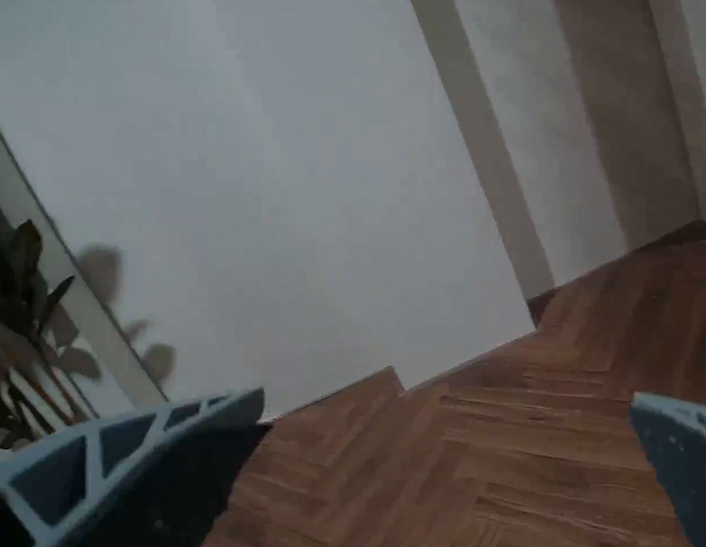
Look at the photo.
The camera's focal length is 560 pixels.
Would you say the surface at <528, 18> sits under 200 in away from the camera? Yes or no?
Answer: yes
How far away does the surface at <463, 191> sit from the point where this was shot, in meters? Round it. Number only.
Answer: 1.65
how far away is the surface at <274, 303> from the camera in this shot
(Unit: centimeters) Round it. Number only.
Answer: 195
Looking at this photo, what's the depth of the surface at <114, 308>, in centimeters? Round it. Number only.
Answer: 194
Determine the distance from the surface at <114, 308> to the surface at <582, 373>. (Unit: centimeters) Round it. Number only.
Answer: 151
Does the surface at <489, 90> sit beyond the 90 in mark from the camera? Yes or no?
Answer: no
